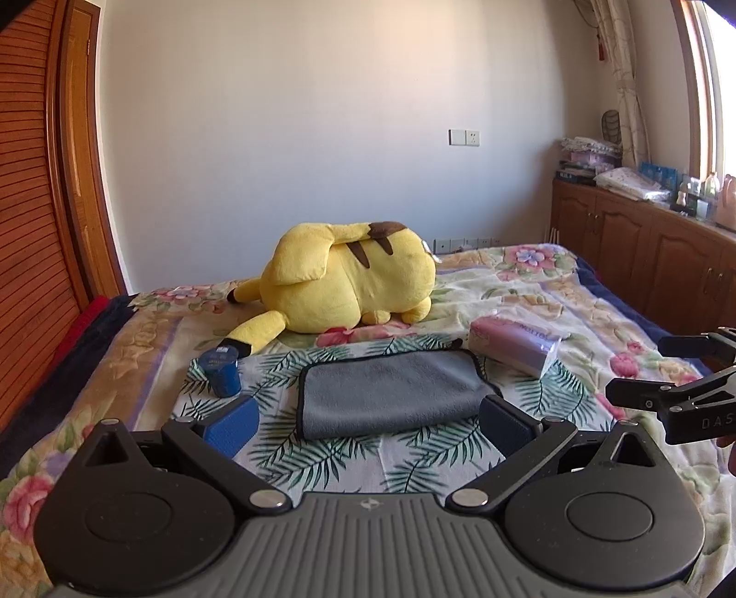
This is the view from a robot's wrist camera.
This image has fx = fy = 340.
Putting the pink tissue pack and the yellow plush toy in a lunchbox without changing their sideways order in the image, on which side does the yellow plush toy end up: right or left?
left
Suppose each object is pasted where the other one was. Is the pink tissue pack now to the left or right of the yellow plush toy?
left
